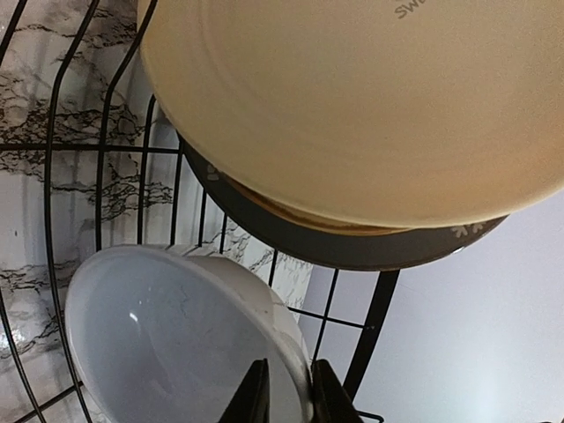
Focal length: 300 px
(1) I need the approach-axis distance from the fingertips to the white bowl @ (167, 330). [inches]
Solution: 1.4in
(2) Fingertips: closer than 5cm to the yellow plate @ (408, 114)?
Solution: No
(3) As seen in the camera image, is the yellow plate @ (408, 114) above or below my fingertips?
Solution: Above
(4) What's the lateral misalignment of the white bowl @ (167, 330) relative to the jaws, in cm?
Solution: 6.1cm left
